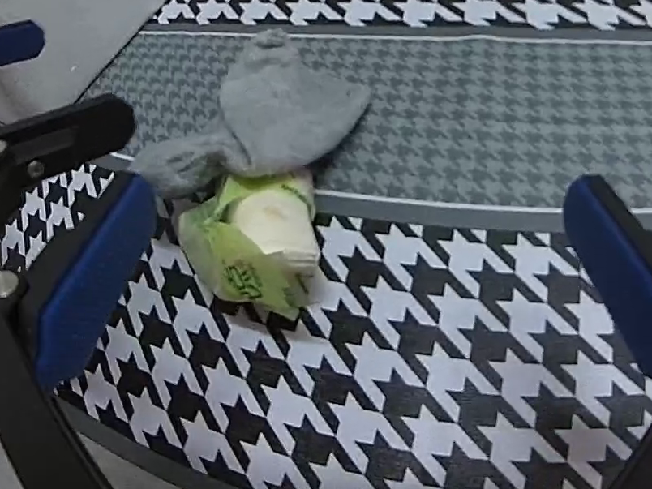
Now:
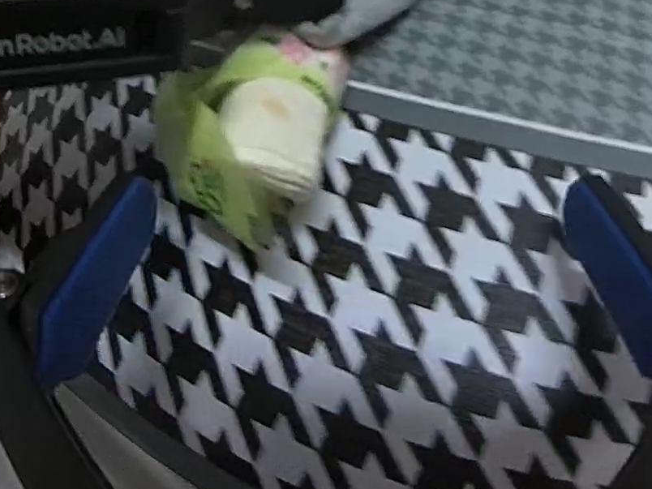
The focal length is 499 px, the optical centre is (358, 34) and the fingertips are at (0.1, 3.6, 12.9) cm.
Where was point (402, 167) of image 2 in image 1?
[388, 254]
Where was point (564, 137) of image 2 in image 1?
[492, 211]
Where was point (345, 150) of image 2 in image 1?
[340, 247]
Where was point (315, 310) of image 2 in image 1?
[341, 371]
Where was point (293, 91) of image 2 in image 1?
[281, 198]
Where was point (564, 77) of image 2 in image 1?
[468, 164]
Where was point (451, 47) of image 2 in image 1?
[382, 152]
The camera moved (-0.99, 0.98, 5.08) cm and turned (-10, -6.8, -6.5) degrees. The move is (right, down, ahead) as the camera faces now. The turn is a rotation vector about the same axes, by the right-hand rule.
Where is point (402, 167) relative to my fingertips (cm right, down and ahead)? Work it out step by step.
Match in image 1: (388, 254)
Lens distortion: too large to triangulate
Estimated depth ≈ 14.3 cm
Right of the camera = (x - centre x) · depth / focal length = (402 - 358) · 14.3 / 499 = 1.3 cm
Down from the camera = (y - centre y) · depth / focal length = (167 - 34) · 14.3 / 499 = 3.8 cm
Offset = (right, down, depth) - fingertips = (1.3, 3.8, 14.3) - (0.1, 3.6, 12.9) = (1.2, 0.2, 1.4) cm
Between the fingers? maybe
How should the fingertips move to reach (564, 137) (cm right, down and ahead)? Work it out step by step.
Match in image 1: (492, 211)
Lens distortion: too large to triangulate
Estimated depth ≈ 13.9 cm
Right of the camera ≈ 6.2 cm
Down from the camera ≈ 3.1 cm
Offset = (right, down, depth) - fingertips = (6.2, 3.1, 13.9) - (0.1, 3.6, 12.9) = (6.1, -0.5, 1.0) cm
Between the fingers? no
